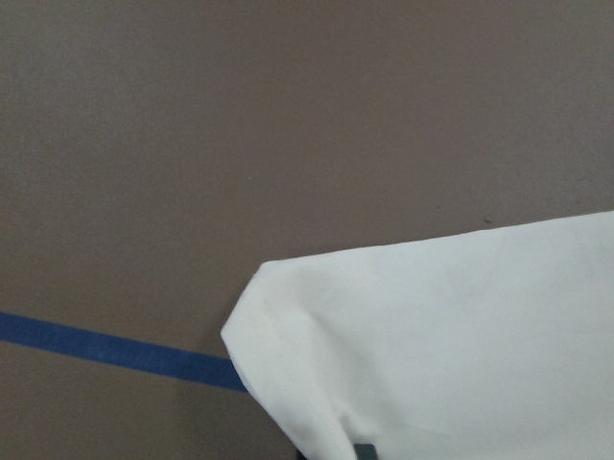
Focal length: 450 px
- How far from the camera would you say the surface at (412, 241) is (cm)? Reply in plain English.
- The distance from the camera to the surface at (412, 241) is 18.2 cm.
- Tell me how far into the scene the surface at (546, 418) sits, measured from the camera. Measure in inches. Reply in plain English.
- The depth of the surface at (546, 418) is 6.2 in.
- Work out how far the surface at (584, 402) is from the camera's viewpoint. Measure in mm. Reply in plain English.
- From the viewpoint of this photo, the surface at (584, 402) is 159 mm away.
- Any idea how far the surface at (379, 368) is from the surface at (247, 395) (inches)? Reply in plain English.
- distance from the surface at (379, 368) to the surface at (247, 395) is roughly 1.9 in
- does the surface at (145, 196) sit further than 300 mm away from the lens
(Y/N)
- N.
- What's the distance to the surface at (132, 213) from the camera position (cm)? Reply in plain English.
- From where the picture was taken, the surface at (132, 213) is about 18.2 cm away.
